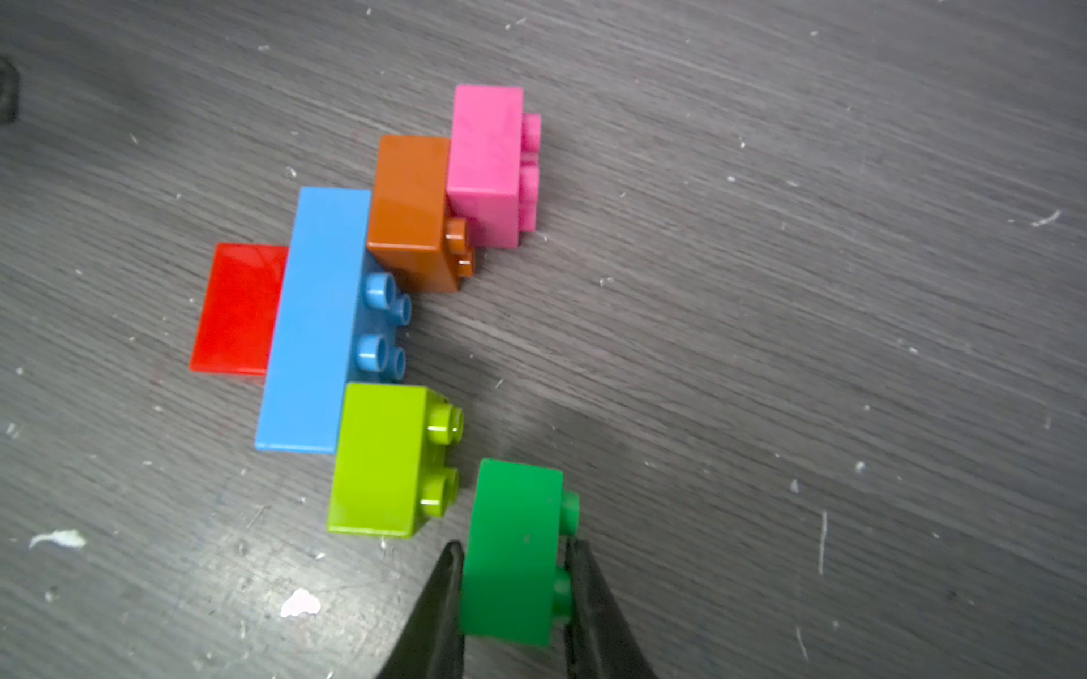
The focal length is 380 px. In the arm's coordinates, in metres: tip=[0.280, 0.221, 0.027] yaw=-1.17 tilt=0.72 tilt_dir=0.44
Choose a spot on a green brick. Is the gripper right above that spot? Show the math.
Green brick: pixel (514, 511)
Where the gripper would land: (530, 559)
Gap right in the picture: about -0.003 m
Gap up in the picture: about 0.013 m
Picture right, in the arm's axes = (cos(yaw), sin(yaw)) = (cos(-1.17), sin(-1.17)) = (0.390, -0.921)
Picture up, in the arm's axes = (-sin(yaw), cos(yaw)) = (0.921, 0.390)
Move = gap right * picture right + gap up * picture up = -0.003 * (0.390, -0.921) + 0.013 * (0.921, 0.390) = (0.011, 0.008) m
Target = tip + move = (0.280, 0.221) + (0.011, 0.008) = (0.291, 0.229) m
Distance to move = sqrt(0.011^2 + 0.008^2) = 0.014 m
Lined up (within 0.02 m)? 0.014 < 0.02, so yes
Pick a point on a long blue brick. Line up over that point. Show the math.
Long blue brick: pixel (316, 318)
Where the gripper would land: (530, 559)
Gap right in the picture: about -0.049 m
Gap up in the picture: about 0.052 m
Picture right, in the arm's axes = (cos(yaw), sin(yaw)) = (cos(-1.17), sin(-1.17)) = (0.390, -0.921)
Picture up, in the arm's axes = (-sin(yaw), cos(yaw)) = (0.921, 0.390)
Move = gap right * picture right + gap up * picture up = -0.049 * (0.390, -0.921) + 0.052 * (0.921, 0.390) = (0.029, 0.065) m
Target = tip + move = (0.280, 0.221) + (0.029, 0.065) = (0.309, 0.286) m
Distance to move = sqrt(0.029^2 + 0.065^2) = 0.071 m
Lined up before the move (within 0.02 m)? 0.071 >= 0.02, so no
